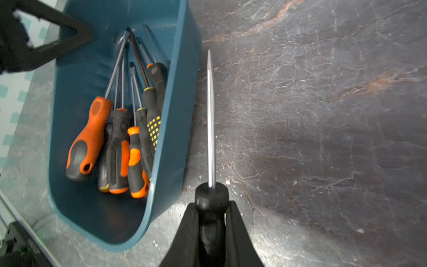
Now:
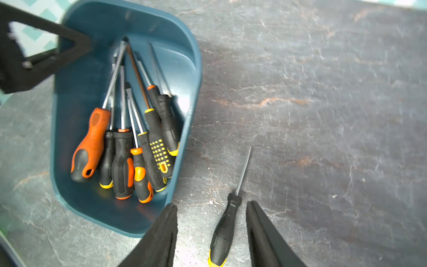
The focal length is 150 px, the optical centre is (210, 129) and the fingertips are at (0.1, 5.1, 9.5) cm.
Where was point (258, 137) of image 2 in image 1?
[282, 70]
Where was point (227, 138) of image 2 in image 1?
[234, 88]
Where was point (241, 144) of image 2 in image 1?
[257, 89]
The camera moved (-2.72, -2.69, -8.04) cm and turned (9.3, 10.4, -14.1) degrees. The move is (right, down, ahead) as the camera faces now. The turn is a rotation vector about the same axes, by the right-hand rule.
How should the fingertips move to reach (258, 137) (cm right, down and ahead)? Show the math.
Same point in image 1: (282, 70)
Lens distortion: small, but non-square pixels can throw off triangulation
Estimated depth ≈ 25.7 cm
Right of the camera ≈ 8.2 cm
Down from the camera ≈ 1.2 cm
Offset = (right, down, depth) − fingertips = (8.2, 1.2, 25.7) − (0.1, 5.1, 9.5) = (8.1, -3.9, 16.2) cm
Between the fingers? no
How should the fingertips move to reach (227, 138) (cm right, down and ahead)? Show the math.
Same point in image 1: (234, 88)
Lens distortion: small, but non-square pixels can throw off triangulation
Estimated depth ≈ 26.3 cm
Right of the camera = (x − centre x) × depth / focal length = (227 − 210) × 26.3 / 150 = 3.0 cm
Down from the camera = (y − centre y) × depth / focal length = (138 − 129) × 26.3 / 150 = 1.6 cm
Offset = (right, down, depth) − fingertips = (3.0, 1.6, 26.3) − (0.1, 5.1, 9.5) = (2.9, -3.5, 16.8) cm
Between the fingers? no
